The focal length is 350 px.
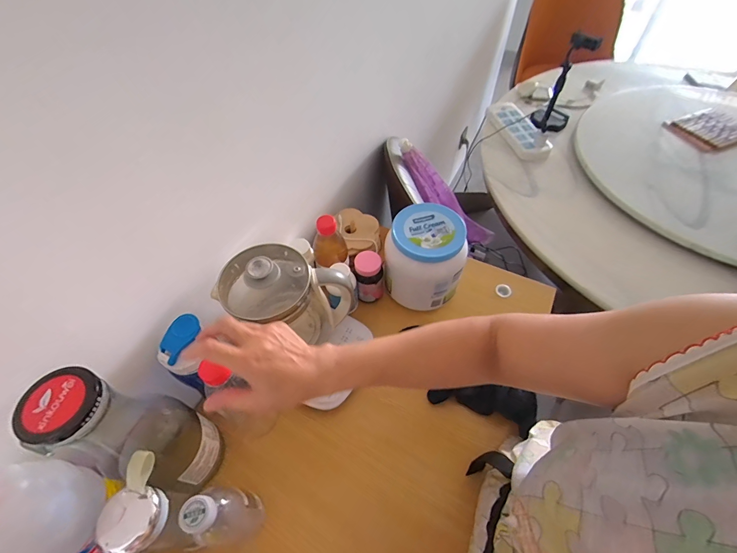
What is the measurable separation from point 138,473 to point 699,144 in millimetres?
1576

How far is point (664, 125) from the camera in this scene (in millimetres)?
1149

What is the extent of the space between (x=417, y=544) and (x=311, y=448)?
0.194 m

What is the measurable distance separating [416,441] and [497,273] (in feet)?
1.231

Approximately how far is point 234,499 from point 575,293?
797 mm

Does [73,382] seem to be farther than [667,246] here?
No

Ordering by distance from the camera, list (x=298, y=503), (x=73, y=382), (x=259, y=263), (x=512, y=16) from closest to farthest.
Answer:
(x=73, y=382) < (x=259, y=263) < (x=298, y=503) < (x=512, y=16)

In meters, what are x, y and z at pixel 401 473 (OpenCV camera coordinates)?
(0.049, 0.293, 0.521)

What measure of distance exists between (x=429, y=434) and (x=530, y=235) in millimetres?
561

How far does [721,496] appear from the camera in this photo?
174 millimetres

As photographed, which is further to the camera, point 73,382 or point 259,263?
point 259,263

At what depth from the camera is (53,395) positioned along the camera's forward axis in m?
0.304

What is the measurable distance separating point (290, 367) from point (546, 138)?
107.6 centimetres

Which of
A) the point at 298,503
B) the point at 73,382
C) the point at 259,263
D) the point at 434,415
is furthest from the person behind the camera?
the point at 434,415

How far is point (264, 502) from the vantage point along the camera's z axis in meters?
0.495

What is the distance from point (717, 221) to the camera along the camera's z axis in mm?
894

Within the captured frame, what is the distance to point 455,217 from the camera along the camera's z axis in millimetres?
599

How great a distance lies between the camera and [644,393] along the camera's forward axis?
8.76 inches

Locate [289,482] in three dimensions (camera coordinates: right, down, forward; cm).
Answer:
(-11.6, 30.2, 51.4)

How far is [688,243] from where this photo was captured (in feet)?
2.802

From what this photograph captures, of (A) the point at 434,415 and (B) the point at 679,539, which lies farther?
(A) the point at 434,415

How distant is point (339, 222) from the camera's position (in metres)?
0.742

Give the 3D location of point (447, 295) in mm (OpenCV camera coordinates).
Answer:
(146, 35, 645)
